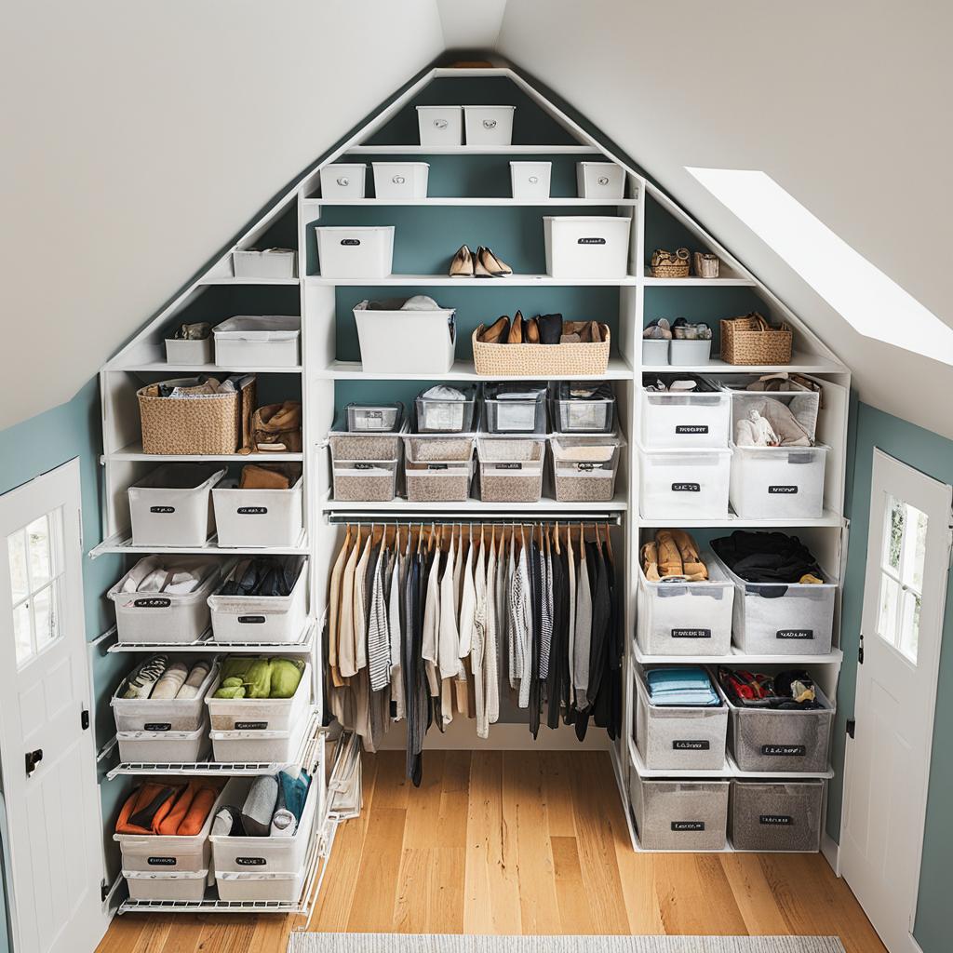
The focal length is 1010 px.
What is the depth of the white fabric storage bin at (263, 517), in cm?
375.2
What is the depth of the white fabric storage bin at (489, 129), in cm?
378.3
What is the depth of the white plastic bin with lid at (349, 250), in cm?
379.3
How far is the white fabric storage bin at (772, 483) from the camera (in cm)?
383.2
